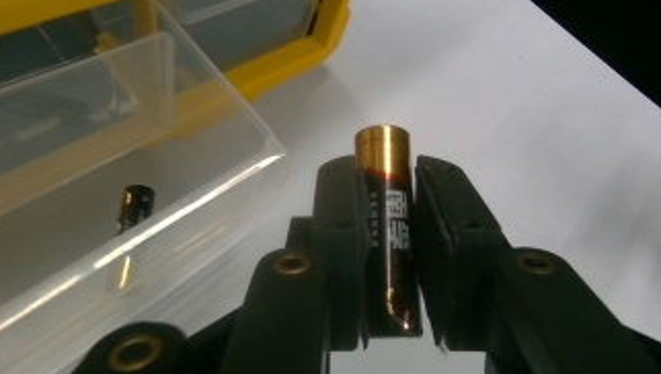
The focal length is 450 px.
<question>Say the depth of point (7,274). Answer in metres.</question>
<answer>roughly 0.211 m</answer>
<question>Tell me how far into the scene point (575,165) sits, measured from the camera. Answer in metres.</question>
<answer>roughly 0.359 m</answer>
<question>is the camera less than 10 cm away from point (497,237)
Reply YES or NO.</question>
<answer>YES</answer>
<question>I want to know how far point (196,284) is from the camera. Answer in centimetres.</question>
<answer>roughly 23.4 cm</answer>
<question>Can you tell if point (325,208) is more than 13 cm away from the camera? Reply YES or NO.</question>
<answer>NO</answer>
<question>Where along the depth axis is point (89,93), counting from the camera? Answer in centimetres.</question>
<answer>roughly 18.1 cm</answer>
